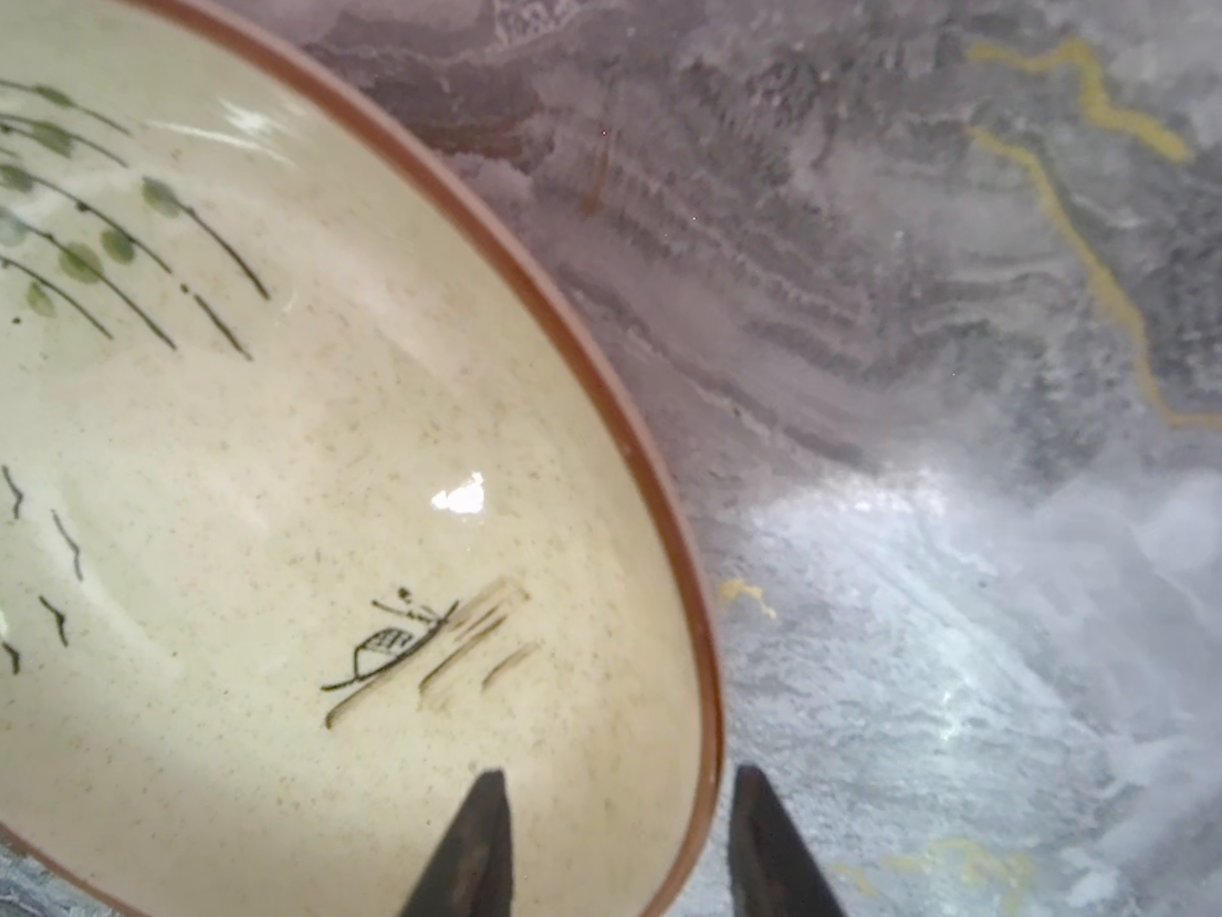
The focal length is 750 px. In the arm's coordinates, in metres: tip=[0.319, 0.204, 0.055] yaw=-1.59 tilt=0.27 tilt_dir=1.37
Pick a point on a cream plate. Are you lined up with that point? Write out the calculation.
Cream plate: pixel (179, 428)
Where the gripper would land: (643, 687)
Error right in the image ~ -0.089 m
Error up in the image ~ 0.022 m
Image right, in the arm's axes = (cos(yaw), sin(yaw)) = (cos(-1.59), sin(-1.59)) = (-0.019, -1.000)
Image up, in the arm's axes = (-sin(yaw), cos(yaw)) = (1.000, -0.019)
Move = error right * image right + error up * image up = -0.089 * (-0.019, -1.000) + 0.022 * (1.000, -0.019) = (0.024, 0.089) m
New position = tip + move = (0.319, 0.204) + (0.024, 0.089) = (0.343, 0.293) m
Distance to move = sqrt(0.024**2 + 0.089**2) = 0.092 m
Lined up (within 0.02 m)? 0.092 >= 0.02, so no
